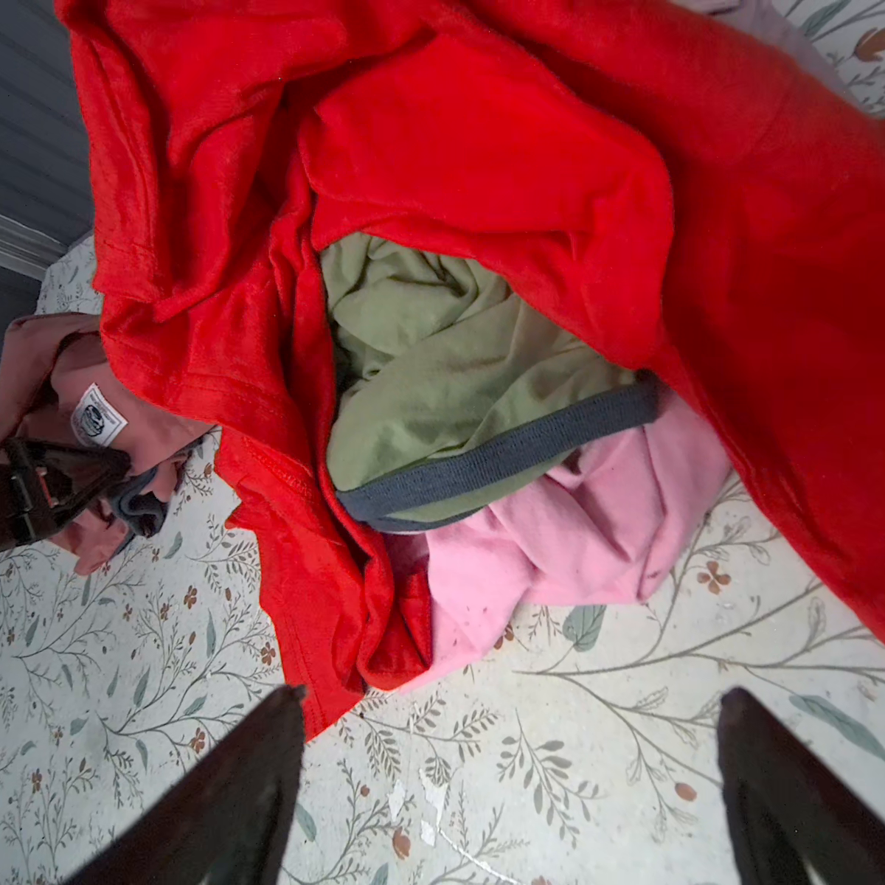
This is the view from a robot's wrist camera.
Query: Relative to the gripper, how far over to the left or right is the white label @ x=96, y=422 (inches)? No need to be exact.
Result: It's 13 in left.
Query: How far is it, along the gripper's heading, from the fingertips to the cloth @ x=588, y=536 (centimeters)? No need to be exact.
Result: I'd say 11 cm.
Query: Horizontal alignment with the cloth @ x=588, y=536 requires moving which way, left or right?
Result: It's right for the cloth @ x=588, y=536.
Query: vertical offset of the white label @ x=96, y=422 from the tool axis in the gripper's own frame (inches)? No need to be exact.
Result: The gripper should go 3 in down.
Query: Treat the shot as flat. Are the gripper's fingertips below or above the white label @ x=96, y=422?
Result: The gripper's fingertips appear below the white label @ x=96, y=422 in the shot.
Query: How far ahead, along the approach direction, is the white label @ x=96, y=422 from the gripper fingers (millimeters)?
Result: Around 293 mm forward.
